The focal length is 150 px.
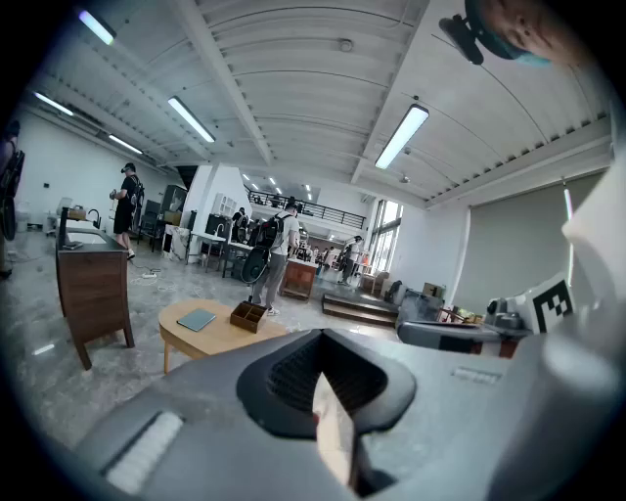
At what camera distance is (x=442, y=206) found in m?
2.335

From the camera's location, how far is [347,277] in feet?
13.722

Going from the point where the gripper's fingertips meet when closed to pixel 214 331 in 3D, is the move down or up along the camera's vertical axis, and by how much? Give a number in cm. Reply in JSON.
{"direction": "down", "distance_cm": 37.3}

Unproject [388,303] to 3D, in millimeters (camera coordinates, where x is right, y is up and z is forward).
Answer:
(1591, -1082, 2988)

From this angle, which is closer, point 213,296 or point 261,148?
point 213,296

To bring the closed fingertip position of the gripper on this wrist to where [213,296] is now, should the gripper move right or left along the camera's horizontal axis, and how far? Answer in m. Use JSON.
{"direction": "left", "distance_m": 1.541}

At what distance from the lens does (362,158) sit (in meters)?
1.976

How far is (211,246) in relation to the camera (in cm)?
304.8

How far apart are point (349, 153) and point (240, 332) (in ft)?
8.988

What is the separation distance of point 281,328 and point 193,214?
13.482ft

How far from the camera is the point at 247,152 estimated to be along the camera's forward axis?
267.1 centimetres

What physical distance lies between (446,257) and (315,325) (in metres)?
2.453

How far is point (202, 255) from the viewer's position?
292.5 centimetres

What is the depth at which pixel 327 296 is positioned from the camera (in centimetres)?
280.3

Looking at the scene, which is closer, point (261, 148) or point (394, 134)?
point (394, 134)

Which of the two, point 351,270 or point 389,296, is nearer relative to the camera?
point 389,296

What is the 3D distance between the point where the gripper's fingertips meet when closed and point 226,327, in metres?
0.921

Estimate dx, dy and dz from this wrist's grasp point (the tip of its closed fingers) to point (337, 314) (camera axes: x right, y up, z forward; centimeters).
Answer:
(35.1, -96.3, 228.4)

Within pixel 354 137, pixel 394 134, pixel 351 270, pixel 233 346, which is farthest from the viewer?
pixel 351 270

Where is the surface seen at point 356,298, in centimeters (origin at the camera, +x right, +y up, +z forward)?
(84.0, -93.2, 299.5)

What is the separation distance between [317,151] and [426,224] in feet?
8.878

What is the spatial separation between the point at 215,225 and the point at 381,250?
485.7 centimetres

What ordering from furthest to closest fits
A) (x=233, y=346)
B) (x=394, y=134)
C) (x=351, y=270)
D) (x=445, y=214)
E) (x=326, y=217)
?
(x=326, y=217) > (x=351, y=270) > (x=445, y=214) > (x=394, y=134) > (x=233, y=346)

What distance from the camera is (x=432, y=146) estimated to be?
1.365 m

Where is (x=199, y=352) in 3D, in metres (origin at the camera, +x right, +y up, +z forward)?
(-0.547, -0.455, 0.500)

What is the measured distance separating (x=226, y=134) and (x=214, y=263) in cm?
283.8

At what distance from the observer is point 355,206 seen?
4907 millimetres
